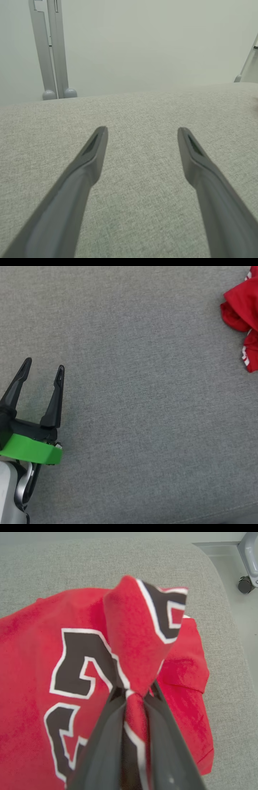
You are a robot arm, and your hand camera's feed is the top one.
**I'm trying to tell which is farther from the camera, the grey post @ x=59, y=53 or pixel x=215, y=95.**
grey post @ x=59, y=53

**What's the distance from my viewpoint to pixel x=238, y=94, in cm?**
38.2

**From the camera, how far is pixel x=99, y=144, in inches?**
3.6

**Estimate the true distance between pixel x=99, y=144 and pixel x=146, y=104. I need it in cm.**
21.9

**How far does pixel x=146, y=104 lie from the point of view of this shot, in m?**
0.299

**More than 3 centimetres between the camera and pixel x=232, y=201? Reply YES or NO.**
YES

